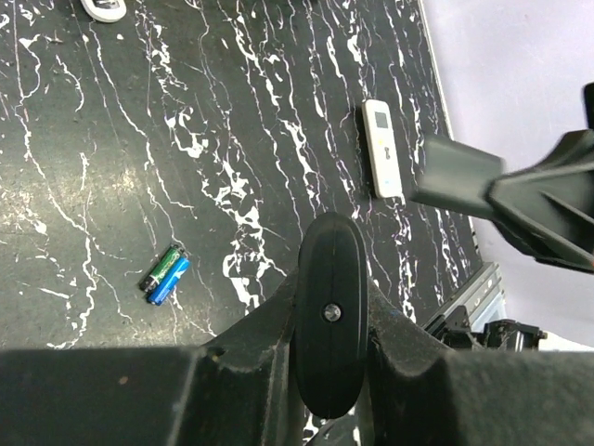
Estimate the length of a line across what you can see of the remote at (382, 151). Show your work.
Actual span ≈ 13.2 cm
Edge pixels: (375, 100), (389, 197)
Apparent span = √((389 - 375)² + (197 - 100)²) = 98 px
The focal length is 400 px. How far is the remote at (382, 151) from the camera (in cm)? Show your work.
Depth = focal length · actual span / apparent span = 400 · 13.2 / 98 = 53.9 cm
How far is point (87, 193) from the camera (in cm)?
28.9
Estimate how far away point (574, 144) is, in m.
0.286
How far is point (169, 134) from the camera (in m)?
0.340
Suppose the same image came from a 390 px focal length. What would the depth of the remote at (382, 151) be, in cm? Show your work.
Depth = focal length · actual span / apparent span = 390 · 13.2 / 98 = 52.5 cm
